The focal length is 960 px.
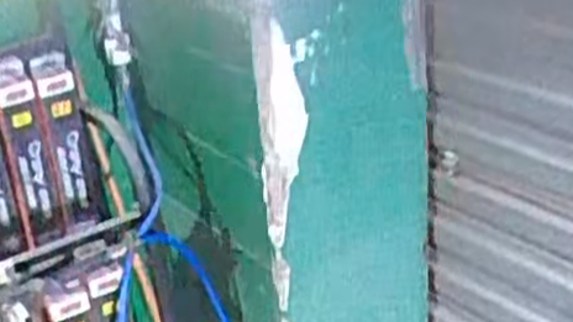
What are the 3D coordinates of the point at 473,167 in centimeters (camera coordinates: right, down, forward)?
(31.4, 1.2, 166.1)

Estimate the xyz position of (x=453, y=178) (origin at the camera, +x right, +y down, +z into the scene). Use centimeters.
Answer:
(28.0, 3.1, 165.3)

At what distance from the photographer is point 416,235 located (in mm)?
1619

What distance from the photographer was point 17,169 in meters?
1.615

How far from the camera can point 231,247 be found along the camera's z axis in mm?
1595

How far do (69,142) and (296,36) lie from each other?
0.481 meters

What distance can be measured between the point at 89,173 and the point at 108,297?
313mm

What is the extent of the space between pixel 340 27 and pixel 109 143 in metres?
0.536

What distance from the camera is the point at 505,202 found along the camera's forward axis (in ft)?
5.602

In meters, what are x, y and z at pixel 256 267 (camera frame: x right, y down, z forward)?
(-0.051, 0.177, 1.591)

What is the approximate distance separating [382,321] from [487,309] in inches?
7.57

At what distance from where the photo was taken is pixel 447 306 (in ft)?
5.769

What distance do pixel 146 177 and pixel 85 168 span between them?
110 millimetres

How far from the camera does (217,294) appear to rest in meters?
1.579

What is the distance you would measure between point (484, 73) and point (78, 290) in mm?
790

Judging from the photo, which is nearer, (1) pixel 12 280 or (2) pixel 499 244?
(1) pixel 12 280

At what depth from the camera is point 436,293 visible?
173.2 cm

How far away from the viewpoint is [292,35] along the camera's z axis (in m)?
1.413

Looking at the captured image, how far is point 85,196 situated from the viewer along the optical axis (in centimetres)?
168.1
